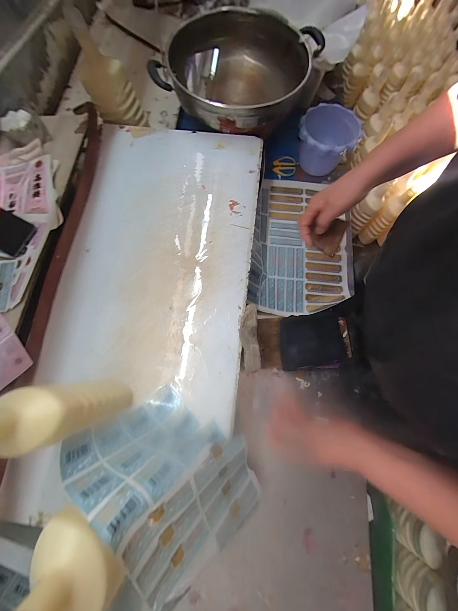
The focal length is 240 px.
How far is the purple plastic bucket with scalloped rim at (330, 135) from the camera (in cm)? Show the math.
Opposite edges: (324, 103), (324, 176)
Real span: about 20.8 cm
Apparent span = 176 - 103 = 73 px
Distance = focal length * real span / apparent span = 240 * 20.8 / 73 = 68.4 cm
